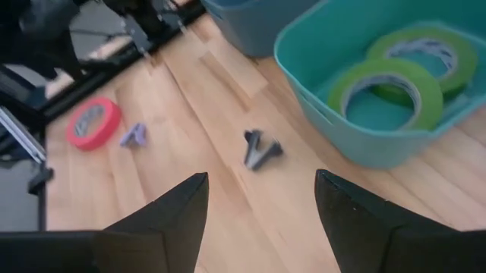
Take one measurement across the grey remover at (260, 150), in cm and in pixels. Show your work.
Physical span ~ 4.9 cm
Edge pixels: (247, 150), (282, 150)
Span in pixels = 282 - 247 = 35 px
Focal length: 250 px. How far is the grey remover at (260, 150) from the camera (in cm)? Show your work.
Distance = focal length * physical span / span in pixels = 250 * 4.9 / 35 = 35.0 cm
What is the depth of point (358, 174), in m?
0.30
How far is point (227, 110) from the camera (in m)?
0.42
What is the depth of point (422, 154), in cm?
28.2
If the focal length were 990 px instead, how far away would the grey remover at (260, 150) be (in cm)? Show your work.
Distance = focal length * physical span / span in pixels = 990 * 4.9 / 35 = 138.6 cm
